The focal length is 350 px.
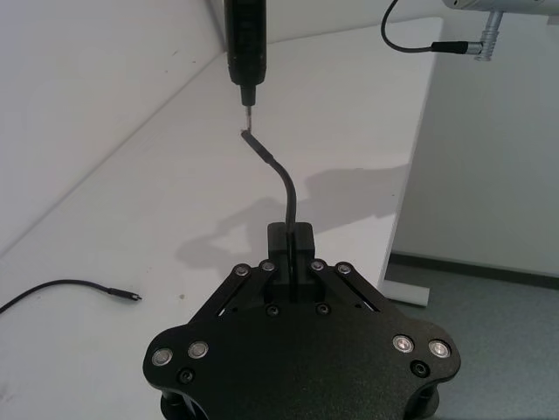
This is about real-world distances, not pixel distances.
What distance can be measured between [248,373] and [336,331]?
31 millimetres

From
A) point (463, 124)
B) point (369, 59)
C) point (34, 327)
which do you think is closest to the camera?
point (34, 327)

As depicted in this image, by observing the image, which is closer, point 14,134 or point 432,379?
point 432,379

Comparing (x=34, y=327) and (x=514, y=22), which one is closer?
(x=34, y=327)

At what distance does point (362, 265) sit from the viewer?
0.302 meters

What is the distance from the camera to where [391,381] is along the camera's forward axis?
0.092 m

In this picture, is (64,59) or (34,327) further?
(64,59)

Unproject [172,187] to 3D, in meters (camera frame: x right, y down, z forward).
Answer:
(-0.145, -0.032, 0.470)

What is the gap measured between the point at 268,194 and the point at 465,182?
678 millimetres

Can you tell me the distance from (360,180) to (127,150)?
0.414 meters

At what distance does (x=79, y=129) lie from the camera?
22.15 inches

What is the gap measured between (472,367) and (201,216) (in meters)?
0.870

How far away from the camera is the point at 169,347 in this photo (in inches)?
4.11

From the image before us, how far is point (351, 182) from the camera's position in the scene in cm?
39.0

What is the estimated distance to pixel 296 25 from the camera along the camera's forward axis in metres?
0.756

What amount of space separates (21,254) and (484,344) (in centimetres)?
106.4

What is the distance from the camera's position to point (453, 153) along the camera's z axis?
83.5cm

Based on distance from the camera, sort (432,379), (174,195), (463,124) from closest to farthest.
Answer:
(432,379) → (174,195) → (463,124)

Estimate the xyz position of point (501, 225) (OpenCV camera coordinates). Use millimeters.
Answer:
(601, 39, 917)

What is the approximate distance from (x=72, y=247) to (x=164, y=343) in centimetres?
38.5

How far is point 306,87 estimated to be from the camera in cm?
59.5

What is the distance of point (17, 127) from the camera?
1.572ft

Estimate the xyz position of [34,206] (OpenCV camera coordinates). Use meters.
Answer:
(-0.367, -0.007, 0.511)
